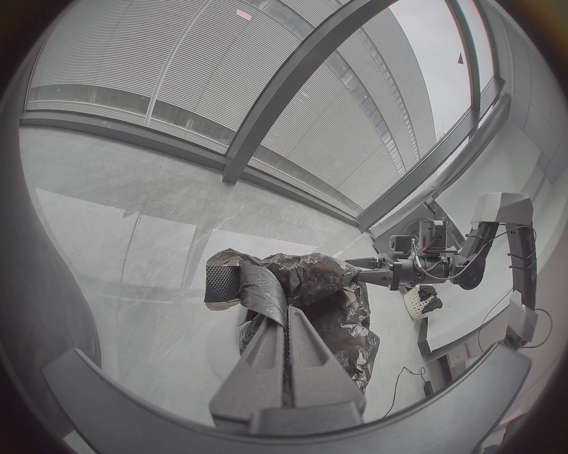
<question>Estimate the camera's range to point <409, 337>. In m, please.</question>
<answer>Looking through the camera, point <409, 337> is about 0.867 metres away.</answer>
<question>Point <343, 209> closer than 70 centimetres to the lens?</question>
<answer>No</answer>
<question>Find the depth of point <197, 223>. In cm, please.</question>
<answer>From where the picture was taken, point <197, 223> is about 44.1 centimetres away.</answer>
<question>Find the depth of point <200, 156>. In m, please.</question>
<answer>Point <200, 156> lies at roughly 0.583 metres from the camera.</answer>
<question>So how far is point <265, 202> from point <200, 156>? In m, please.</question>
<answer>The segment joining point <265, 202> and point <200, 156> has a length of 0.374 metres.</answer>
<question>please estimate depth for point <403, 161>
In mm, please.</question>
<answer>From the lens, point <403, 161> is about 1088 millimetres away.</answer>
